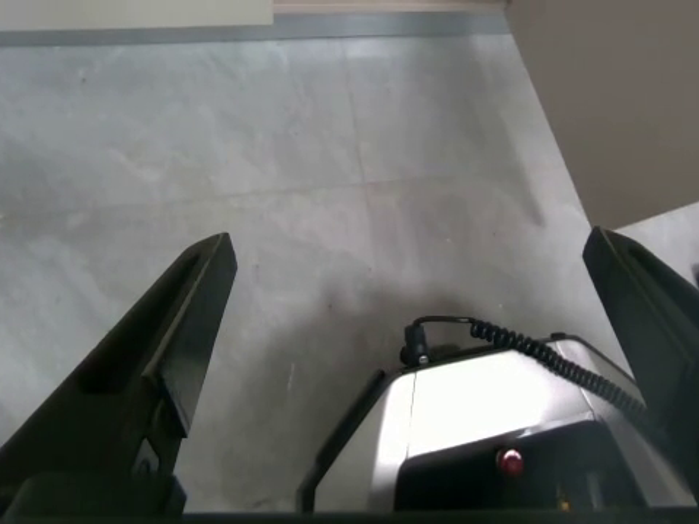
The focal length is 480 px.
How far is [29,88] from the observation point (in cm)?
71.4

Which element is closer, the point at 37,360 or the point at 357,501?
the point at 357,501

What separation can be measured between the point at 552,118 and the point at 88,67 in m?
0.688

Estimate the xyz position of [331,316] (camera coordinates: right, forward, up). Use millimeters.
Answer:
(-27, 721, -82)

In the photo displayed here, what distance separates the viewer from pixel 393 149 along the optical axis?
0.789m

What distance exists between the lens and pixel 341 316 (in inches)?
28.50

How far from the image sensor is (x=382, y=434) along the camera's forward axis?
487 millimetres

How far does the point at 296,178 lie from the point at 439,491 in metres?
0.489

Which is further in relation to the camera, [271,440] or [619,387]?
[271,440]

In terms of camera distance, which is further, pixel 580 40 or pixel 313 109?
pixel 313 109

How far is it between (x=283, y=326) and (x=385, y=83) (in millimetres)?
432

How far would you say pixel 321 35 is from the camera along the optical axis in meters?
0.766

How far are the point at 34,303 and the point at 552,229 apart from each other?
0.811 m

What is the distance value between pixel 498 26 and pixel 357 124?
30.3 centimetres

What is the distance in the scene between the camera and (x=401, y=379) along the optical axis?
1.623ft

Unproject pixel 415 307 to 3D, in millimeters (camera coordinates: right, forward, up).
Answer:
(105, 747, -72)

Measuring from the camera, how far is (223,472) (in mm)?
676

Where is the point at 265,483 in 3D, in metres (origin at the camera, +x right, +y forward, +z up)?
(-0.120, 0.683, -0.318)

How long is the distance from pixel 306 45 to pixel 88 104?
1.123ft

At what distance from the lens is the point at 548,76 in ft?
2.111

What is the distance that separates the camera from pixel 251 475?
0.681m
